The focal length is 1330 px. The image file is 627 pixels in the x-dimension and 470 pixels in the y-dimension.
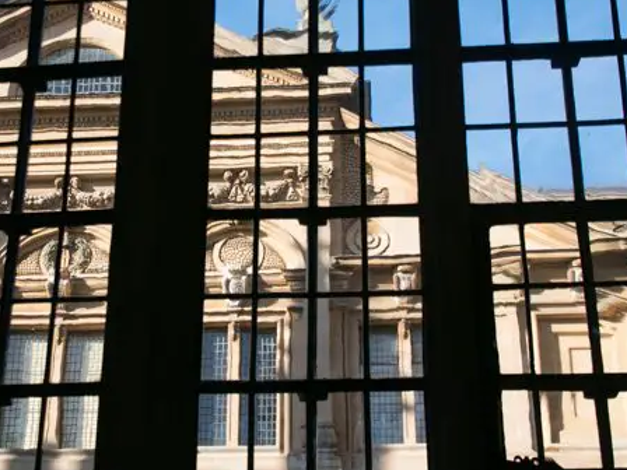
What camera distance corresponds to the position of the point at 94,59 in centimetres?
883

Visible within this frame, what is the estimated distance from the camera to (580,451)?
7333mm

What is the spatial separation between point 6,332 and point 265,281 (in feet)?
5.18

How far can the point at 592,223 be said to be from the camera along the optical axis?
7.90 metres

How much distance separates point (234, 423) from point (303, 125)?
1.99 metres

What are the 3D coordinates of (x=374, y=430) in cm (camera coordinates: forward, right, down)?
(748, 34, 109)

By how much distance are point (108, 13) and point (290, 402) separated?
3067 mm

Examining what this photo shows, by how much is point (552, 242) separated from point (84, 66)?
3.18m

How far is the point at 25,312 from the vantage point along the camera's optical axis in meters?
8.00

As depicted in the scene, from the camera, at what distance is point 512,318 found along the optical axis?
7.68 metres

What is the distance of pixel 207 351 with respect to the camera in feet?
25.6

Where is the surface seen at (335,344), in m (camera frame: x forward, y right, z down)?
(7.81, 0.13, 0.64)

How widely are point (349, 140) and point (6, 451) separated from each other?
283 centimetres

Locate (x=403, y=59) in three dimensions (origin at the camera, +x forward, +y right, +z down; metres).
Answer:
(8.53, 0.58, -1.12)

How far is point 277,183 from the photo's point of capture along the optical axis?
27.4 feet

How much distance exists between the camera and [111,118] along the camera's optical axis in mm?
8776

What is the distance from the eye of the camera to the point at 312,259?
803 centimetres

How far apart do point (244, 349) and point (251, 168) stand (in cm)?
120
